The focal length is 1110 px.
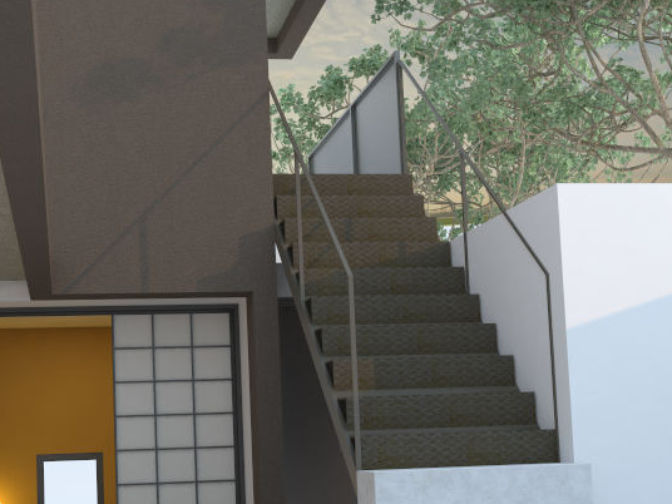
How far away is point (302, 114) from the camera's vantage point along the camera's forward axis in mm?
14992

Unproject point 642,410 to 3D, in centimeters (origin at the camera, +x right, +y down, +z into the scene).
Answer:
(164, 86, 610)

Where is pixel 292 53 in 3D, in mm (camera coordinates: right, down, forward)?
(-472, -2097, 11981)

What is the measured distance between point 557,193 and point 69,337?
243 inches

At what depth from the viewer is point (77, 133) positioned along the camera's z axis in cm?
778

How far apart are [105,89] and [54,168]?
684mm

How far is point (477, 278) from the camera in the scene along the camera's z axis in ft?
24.1

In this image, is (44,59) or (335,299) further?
(44,59)

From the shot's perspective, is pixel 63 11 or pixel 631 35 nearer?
pixel 63 11

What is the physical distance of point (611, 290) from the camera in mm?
6184

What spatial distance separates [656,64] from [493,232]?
572 inches

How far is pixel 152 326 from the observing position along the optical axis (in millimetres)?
8425

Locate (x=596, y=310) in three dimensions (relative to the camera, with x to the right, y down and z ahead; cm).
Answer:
(140, 32, 614)

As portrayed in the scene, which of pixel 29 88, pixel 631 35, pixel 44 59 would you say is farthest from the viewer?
pixel 631 35

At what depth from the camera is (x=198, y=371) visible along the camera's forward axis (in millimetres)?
8462

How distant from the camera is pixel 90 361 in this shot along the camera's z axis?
10.9 m

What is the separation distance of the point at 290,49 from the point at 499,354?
19.1 feet

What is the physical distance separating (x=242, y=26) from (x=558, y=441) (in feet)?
12.8

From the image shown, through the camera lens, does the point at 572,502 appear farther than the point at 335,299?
No

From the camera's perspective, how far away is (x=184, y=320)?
8.51m

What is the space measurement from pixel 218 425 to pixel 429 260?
211 cm

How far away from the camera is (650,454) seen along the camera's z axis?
6.07 metres

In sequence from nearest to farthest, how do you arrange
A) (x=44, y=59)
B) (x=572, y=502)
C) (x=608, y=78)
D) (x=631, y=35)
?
(x=572, y=502), (x=44, y=59), (x=631, y=35), (x=608, y=78)
